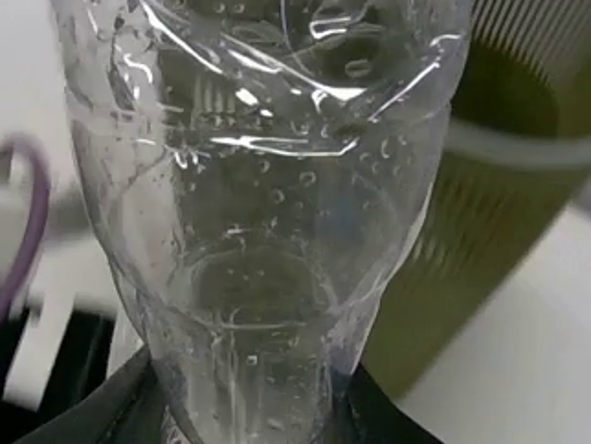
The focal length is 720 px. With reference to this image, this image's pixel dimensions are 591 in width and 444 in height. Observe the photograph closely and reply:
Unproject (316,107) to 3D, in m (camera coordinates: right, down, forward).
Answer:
(0.004, -0.021, 0.136)

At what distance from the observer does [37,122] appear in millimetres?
671

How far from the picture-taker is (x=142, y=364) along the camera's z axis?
0.413 feet

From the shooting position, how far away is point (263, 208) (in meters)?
0.137

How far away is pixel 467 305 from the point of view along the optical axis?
0.399 m

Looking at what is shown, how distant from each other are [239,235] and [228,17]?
0.134 ft

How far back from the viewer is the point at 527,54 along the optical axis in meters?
0.487

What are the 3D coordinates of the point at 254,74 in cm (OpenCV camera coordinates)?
(-0.8, -2.7, 13.6)

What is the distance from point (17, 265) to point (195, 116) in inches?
8.25

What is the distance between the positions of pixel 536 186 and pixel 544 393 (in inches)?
12.39

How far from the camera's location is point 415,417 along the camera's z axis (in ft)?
1.754

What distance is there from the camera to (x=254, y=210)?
137 mm

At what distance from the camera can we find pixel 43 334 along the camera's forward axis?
21.13 inches

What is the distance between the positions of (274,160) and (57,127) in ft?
1.907

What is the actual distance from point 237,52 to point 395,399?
42.5 centimetres

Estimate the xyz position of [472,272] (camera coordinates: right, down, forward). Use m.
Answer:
(0.090, 0.026, 0.366)

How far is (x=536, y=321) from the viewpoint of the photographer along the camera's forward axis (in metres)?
0.604
